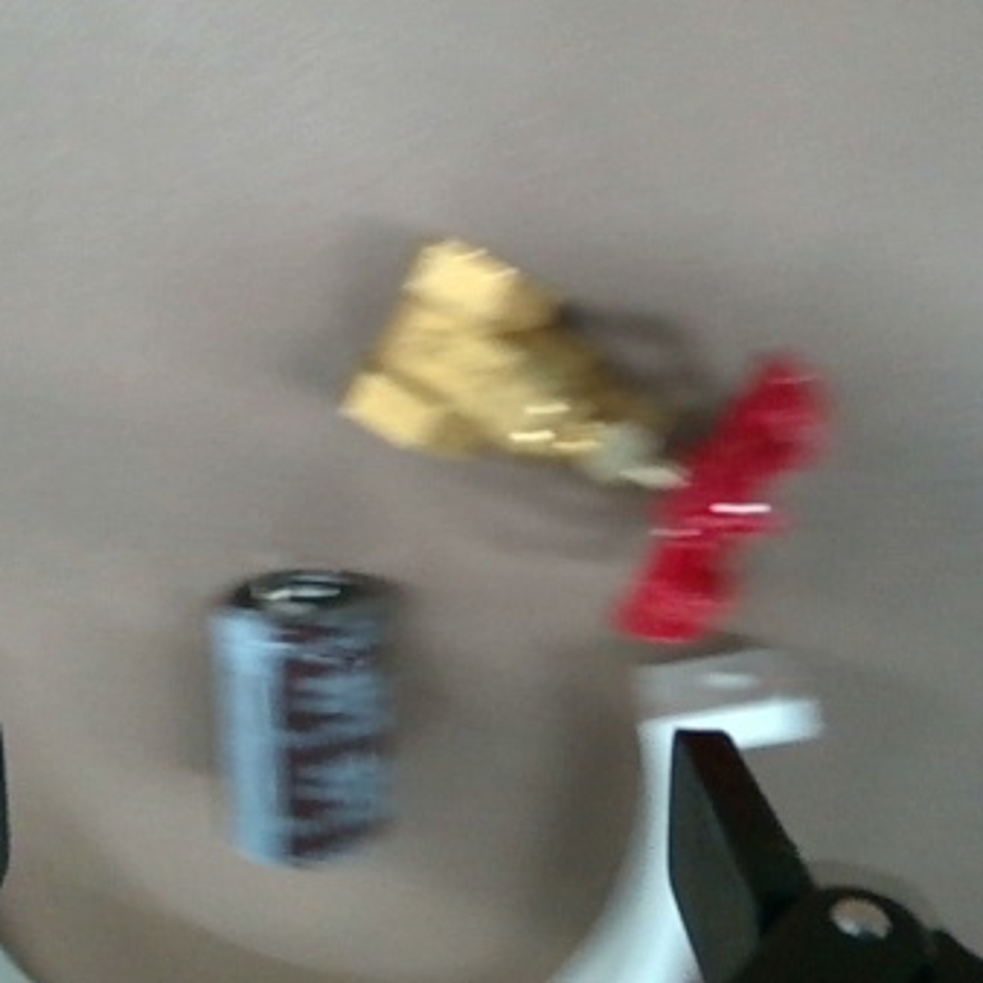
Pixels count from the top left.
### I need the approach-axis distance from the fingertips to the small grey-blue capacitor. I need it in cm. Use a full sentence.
Looking down the gripper's axis, the fingertips are behind the small grey-blue capacitor by 4 centimetres.

